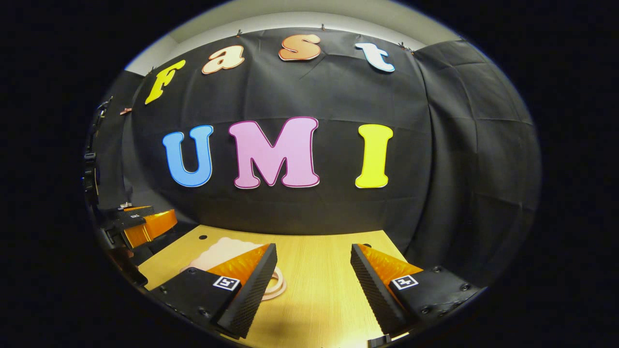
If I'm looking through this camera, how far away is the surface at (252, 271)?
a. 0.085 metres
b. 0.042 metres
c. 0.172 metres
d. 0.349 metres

a. 0.085 metres

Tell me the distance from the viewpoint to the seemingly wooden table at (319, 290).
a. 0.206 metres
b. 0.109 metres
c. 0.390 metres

c. 0.390 metres

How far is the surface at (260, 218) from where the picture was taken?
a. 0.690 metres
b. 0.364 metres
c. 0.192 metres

a. 0.690 metres

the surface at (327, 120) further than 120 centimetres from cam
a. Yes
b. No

b. No

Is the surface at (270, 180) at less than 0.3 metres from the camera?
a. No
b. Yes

a. No

